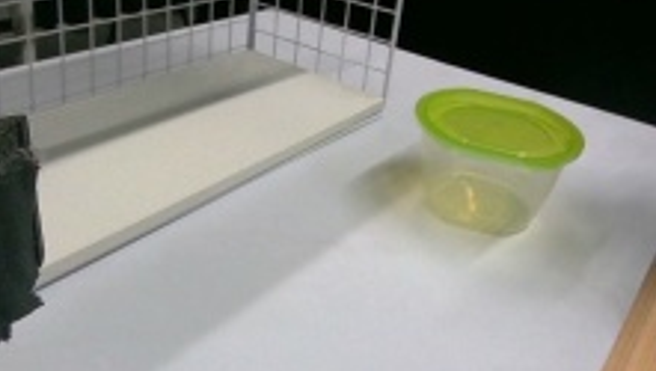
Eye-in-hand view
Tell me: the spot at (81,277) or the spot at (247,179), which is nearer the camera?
the spot at (81,277)
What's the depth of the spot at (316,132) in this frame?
approx. 47.8 centimeters
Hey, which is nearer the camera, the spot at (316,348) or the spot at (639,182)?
the spot at (316,348)
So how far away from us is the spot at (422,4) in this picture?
approx. 96.4 centimeters
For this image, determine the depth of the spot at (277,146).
approx. 45.2 centimeters
